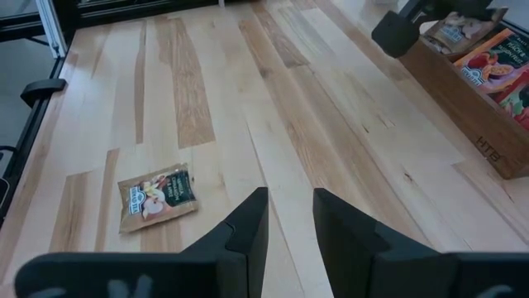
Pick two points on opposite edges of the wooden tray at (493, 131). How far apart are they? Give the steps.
True span ≈ 4.6 cm
Edge pixels: (455, 123), (486, 96)
Span in pixels = √((486 − 455)² + (123 − 96)²) = 41 px
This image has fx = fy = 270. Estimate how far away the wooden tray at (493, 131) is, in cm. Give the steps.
Distance from the camera = focal length × true span / span in pixels = 270 × 4.6 / 41 = 30.3 cm
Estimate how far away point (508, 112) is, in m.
0.275
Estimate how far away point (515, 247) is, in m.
0.233
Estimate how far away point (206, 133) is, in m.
0.341
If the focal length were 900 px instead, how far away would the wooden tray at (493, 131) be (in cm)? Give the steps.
Distance from the camera = focal length × true span / span in pixels = 900 × 4.6 / 41 = 101.0 cm
